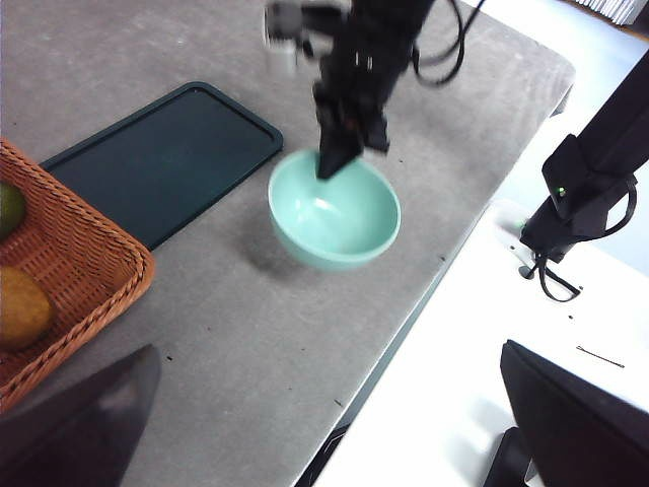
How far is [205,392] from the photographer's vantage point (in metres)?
0.410

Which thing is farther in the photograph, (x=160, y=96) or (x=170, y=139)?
(x=160, y=96)

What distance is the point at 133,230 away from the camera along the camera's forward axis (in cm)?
48.7

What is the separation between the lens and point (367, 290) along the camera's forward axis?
507mm

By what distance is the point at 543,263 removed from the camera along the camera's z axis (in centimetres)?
57.2

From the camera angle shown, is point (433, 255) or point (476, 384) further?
point (433, 255)

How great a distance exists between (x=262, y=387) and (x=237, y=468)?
6.9 centimetres

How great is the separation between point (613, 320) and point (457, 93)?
426 millimetres

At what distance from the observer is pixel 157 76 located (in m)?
0.644

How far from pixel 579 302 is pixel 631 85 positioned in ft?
0.840

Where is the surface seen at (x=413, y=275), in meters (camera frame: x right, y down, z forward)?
(0.094, 0.036, 0.532)

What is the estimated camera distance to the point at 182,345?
0.430 metres

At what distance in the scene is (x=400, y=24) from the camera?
14.82 inches

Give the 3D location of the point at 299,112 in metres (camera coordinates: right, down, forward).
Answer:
(-0.047, -0.190, 0.661)

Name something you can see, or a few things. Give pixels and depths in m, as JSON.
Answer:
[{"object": "plate", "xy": [163, 156], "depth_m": 0.555}, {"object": "wicker basket", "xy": [92, 275], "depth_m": 0.439}, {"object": "bowl", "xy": [335, 212], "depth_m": 0.503}, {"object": "orange-brown fruit", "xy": [20, 305], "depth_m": 0.365}]

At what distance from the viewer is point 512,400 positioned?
115 millimetres

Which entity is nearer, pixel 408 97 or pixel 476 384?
pixel 476 384

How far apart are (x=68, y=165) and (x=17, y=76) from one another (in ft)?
0.592
